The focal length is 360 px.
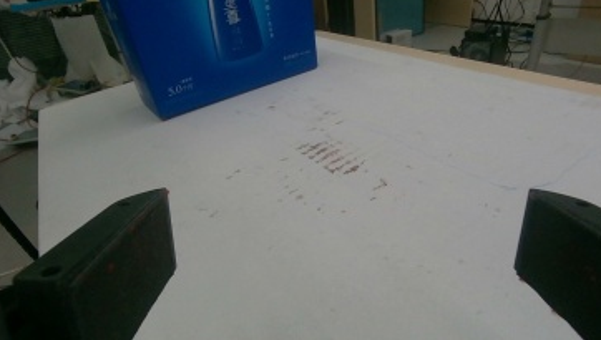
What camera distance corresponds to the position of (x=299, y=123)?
37.9 cm

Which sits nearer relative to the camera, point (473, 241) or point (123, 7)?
point (473, 241)

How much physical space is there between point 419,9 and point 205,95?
2.806 m

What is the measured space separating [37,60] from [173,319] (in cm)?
363.2

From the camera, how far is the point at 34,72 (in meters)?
2.994

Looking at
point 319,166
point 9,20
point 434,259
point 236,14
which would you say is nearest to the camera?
point 434,259

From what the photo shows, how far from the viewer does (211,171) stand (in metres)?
0.325

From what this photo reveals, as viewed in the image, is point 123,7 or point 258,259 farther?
point 123,7

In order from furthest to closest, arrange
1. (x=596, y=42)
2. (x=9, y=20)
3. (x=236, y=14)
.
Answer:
1. (x=9, y=20)
2. (x=596, y=42)
3. (x=236, y=14)

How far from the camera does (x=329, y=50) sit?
586 mm

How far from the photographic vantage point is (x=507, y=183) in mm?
246

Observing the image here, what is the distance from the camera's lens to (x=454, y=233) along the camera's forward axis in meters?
0.217

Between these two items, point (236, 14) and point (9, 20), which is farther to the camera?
point (9, 20)

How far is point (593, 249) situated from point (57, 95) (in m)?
3.576

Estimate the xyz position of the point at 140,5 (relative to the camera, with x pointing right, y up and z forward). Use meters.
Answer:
(-0.160, 0.165, 0.369)

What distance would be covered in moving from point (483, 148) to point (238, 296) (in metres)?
0.219

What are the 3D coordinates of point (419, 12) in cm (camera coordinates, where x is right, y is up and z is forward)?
(92.2, 122.2, 280.2)

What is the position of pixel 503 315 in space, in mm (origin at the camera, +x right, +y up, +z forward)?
(97, -70, 167)

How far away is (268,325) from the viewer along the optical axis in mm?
185

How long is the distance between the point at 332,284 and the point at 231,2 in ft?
1.141

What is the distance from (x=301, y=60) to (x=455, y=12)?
2.884 metres

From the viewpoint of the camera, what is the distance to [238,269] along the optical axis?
222 mm

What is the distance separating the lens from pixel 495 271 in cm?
18.9
